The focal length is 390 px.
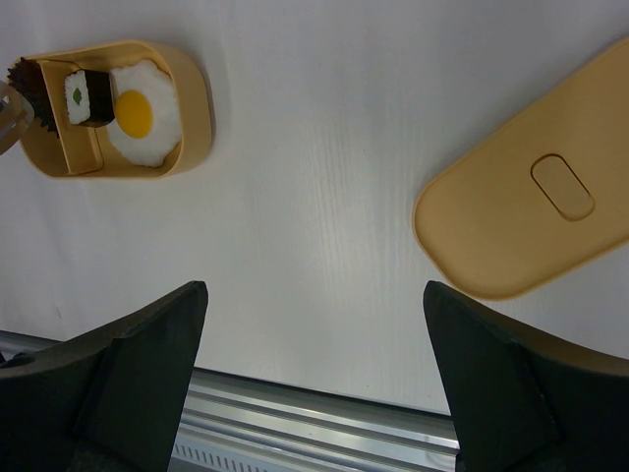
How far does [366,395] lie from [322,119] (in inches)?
9.68

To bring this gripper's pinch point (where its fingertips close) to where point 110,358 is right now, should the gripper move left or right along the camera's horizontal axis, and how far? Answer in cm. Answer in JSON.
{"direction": "left", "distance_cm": 4.3}

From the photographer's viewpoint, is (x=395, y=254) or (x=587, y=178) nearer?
(x=587, y=178)

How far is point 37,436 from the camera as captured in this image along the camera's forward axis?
6.1 cm

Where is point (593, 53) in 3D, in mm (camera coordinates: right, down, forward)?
(155, -105, 214)

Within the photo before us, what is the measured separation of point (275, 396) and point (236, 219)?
0.189 m

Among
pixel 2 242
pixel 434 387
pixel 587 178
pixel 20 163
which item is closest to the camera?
pixel 587 178

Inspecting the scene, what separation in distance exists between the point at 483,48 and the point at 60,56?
0.320 m

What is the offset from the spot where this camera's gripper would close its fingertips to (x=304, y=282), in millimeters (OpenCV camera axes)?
(-11, 18, 187)

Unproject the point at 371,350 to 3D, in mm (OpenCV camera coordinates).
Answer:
(46, 96, 334)

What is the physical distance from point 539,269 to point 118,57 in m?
0.365

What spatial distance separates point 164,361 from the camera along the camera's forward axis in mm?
110

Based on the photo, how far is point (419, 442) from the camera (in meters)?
0.346

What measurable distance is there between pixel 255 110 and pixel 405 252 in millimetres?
160

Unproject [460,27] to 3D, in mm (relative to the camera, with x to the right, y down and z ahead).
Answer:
(87, -130, 233)

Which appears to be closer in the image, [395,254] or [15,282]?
[395,254]

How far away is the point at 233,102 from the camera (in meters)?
0.304

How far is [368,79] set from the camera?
26.2 cm

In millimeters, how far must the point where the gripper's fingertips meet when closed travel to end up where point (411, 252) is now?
160

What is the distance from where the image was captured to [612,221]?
0.232 meters

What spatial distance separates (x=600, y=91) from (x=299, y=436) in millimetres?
388

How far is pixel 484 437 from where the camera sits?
9.7 cm

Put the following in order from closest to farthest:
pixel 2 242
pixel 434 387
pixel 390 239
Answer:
pixel 390 239
pixel 434 387
pixel 2 242

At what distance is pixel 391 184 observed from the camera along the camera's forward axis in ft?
0.919

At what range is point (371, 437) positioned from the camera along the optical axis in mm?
366

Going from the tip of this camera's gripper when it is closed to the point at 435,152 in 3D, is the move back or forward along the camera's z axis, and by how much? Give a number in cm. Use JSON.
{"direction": "forward", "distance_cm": 11.2}

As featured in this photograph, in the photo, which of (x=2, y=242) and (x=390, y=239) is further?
(x=2, y=242)
